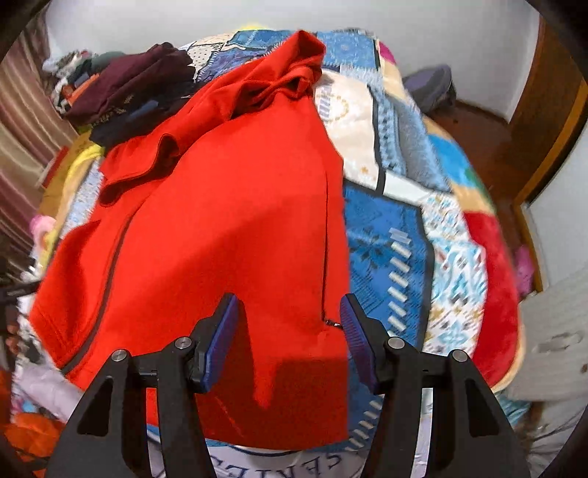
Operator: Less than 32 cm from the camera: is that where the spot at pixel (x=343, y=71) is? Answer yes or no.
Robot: No.
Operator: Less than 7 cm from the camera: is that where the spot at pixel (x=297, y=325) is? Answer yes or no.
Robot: No.
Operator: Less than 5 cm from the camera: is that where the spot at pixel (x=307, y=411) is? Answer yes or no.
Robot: No.
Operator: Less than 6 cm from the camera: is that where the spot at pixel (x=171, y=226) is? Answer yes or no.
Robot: No.
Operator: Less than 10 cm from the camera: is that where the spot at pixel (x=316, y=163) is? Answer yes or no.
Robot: No.
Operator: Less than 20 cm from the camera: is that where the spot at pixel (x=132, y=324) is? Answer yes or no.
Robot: Yes.
